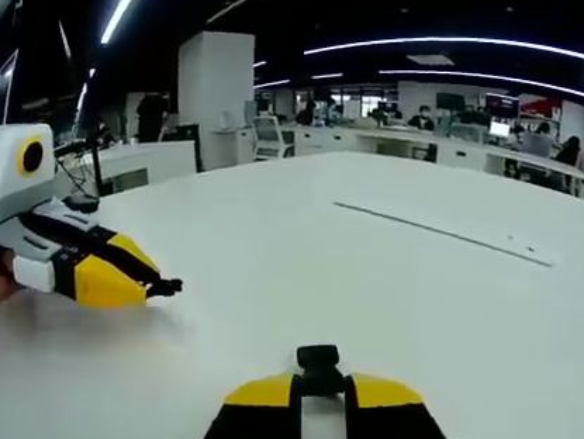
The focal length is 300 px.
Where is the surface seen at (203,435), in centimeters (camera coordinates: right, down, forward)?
(-4.3, 9.4, 10.2)

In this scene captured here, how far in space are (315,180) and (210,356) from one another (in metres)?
0.440

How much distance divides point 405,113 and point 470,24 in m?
2.237

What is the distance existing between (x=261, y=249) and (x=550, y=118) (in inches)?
230.63

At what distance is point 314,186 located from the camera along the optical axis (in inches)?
20.29

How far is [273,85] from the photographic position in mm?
5897

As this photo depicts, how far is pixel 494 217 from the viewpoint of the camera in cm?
34.3

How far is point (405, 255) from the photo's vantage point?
0.823 ft

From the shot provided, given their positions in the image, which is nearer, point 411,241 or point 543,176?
point 411,241

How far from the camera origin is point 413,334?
15.5 centimetres

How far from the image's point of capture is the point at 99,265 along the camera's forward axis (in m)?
0.161

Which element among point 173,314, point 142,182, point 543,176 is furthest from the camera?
point 543,176

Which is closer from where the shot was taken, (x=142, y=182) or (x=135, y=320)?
(x=135, y=320)

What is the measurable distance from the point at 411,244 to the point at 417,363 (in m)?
0.158

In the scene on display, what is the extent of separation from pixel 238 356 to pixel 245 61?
16.760ft

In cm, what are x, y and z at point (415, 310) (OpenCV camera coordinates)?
(8.1, 5.9, 17.5)

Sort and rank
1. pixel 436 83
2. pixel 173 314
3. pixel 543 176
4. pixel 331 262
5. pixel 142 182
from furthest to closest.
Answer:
pixel 436 83
pixel 543 176
pixel 142 182
pixel 331 262
pixel 173 314

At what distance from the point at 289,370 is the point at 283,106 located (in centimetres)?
607.5

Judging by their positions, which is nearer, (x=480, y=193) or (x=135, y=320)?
(x=135, y=320)

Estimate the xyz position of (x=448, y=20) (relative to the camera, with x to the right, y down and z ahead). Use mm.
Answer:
(2163, -3068, 3215)

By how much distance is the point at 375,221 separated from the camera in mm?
335

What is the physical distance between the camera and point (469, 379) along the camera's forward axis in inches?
4.54

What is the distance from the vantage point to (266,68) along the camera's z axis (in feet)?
18.379
